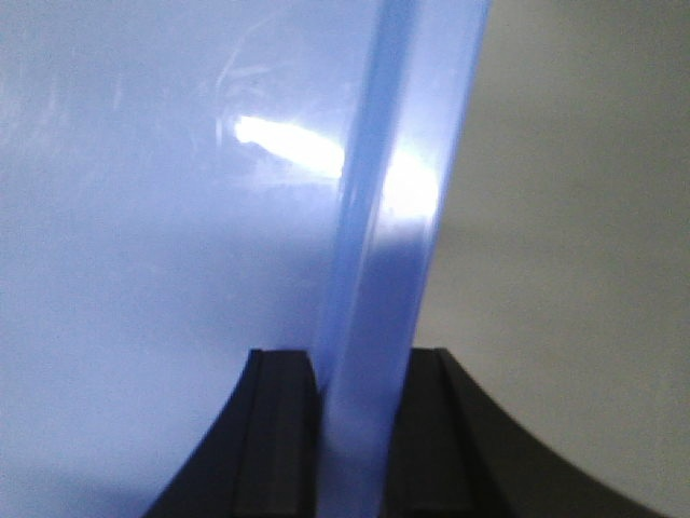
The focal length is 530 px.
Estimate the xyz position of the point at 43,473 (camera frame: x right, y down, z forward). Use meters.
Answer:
(-0.084, 0.065, 0.150)

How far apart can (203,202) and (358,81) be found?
0.051m

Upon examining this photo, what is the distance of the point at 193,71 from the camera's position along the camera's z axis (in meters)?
0.138

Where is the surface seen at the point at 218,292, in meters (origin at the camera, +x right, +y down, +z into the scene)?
(-0.034, 0.014, 0.144)

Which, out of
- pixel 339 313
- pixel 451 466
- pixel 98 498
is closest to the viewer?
pixel 451 466

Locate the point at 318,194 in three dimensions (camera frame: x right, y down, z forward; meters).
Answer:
(-0.007, -0.012, 0.138)

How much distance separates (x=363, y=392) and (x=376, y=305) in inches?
0.63

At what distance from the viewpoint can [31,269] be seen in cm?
14.3

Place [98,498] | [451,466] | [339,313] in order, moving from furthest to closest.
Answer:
[98,498] → [339,313] → [451,466]

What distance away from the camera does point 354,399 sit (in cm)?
9.5

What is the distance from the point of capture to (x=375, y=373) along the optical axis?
3.73 inches

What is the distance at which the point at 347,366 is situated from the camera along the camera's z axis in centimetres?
9.6

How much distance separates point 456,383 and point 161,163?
0.094 meters

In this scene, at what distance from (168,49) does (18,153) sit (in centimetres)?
4.8

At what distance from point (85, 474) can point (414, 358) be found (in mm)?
107

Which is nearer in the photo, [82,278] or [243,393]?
[243,393]

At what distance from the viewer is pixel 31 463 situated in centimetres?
14.9

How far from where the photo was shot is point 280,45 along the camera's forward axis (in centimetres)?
13.5

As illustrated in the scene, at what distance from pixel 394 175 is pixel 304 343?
63 mm

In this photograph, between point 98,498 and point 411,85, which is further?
point 98,498

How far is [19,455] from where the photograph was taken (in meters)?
0.149

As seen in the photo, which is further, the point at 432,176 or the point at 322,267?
the point at 322,267

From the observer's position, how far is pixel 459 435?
8.1 centimetres
